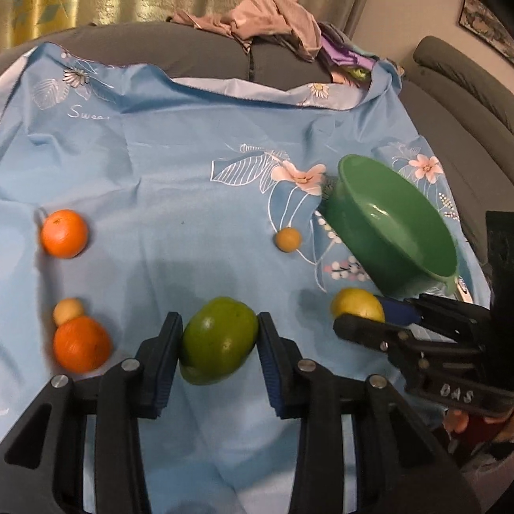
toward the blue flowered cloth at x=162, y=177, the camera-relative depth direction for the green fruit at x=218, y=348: farther
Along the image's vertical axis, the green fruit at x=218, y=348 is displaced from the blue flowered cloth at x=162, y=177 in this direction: down.
